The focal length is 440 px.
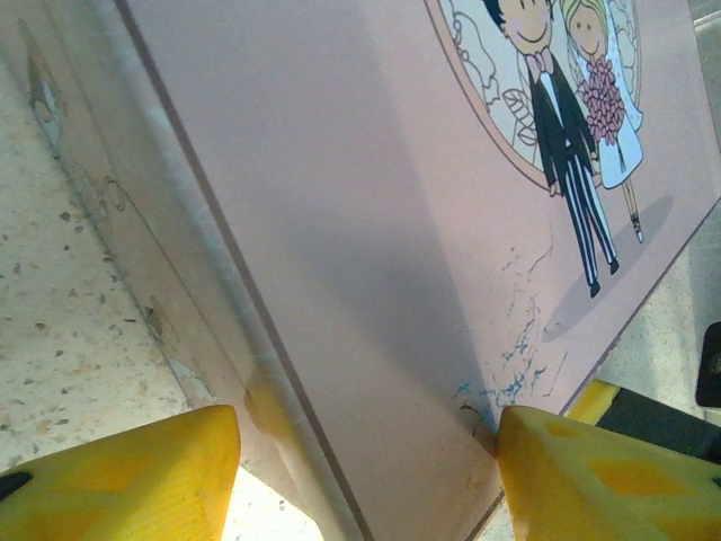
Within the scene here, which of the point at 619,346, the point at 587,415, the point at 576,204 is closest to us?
the point at 576,204

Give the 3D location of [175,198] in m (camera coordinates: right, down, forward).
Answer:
(-0.027, -0.010, 0.063)

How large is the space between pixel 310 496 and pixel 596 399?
11.9 cm

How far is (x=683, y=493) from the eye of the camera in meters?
0.06

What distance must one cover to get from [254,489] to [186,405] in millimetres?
38

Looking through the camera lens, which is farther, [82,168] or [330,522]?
[82,168]

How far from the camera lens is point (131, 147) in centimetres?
6.8

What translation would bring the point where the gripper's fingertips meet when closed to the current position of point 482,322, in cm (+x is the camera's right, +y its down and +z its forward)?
(2.5, -2.3, 0.2)

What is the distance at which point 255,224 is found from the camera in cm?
6.5

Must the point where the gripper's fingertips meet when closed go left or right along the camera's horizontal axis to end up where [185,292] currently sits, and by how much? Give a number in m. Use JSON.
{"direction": "left", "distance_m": 0.034}

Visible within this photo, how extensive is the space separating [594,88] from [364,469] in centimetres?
12.6

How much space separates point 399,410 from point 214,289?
39 mm

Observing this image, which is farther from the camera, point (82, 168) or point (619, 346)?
point (619, 346)

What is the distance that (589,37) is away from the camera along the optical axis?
13.1 cm

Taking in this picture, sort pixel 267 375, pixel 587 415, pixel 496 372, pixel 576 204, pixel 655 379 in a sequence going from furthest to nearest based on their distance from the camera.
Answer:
pixel 655 379
pixel 587 415
pixel 576 204
pixel 496 372
pixel 267 375

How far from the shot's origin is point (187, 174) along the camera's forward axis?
0.198ft

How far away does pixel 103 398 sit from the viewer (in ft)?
0.40

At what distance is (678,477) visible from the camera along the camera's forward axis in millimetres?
63

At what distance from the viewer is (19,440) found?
0.11 m

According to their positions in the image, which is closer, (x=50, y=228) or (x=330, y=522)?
(x=330, y=522)

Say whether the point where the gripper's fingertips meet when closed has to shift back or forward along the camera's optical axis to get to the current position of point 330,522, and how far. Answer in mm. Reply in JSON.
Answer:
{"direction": "back", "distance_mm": 17}

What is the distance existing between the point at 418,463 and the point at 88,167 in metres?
0.09

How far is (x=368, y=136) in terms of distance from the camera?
0.258 feet

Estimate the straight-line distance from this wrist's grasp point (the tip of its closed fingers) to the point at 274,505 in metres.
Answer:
0.08

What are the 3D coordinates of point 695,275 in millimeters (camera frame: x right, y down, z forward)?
(338, 6, 437)

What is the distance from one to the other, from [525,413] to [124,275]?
10.7 centimetres

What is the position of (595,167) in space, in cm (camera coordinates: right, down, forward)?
(7.0, -3.0, 12.9)
